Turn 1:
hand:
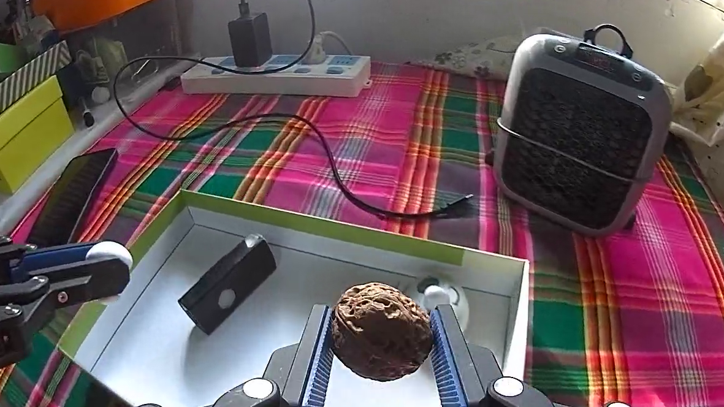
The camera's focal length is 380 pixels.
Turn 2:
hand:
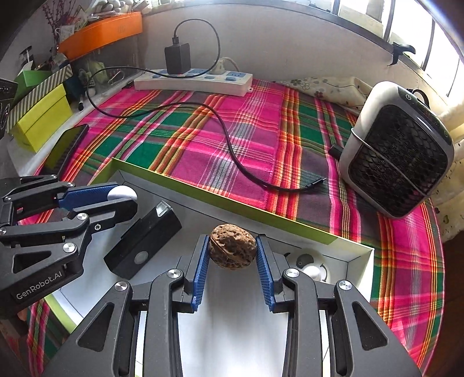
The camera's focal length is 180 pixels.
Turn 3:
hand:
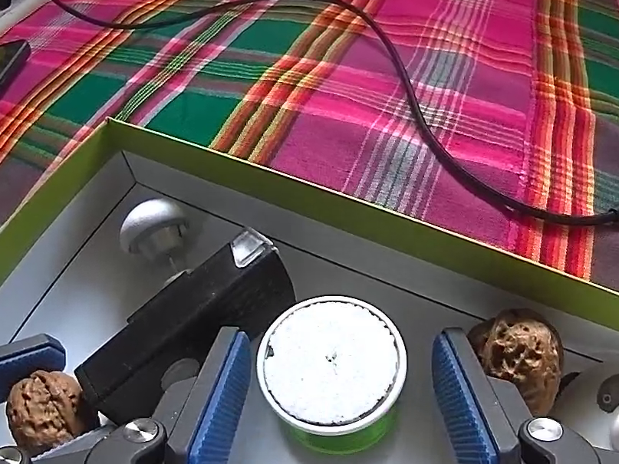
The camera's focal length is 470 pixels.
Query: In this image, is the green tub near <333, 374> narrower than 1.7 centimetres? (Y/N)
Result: N
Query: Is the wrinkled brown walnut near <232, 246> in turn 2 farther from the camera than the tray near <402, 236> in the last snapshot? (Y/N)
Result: N
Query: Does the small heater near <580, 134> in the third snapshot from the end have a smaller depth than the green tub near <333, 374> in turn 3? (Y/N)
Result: N
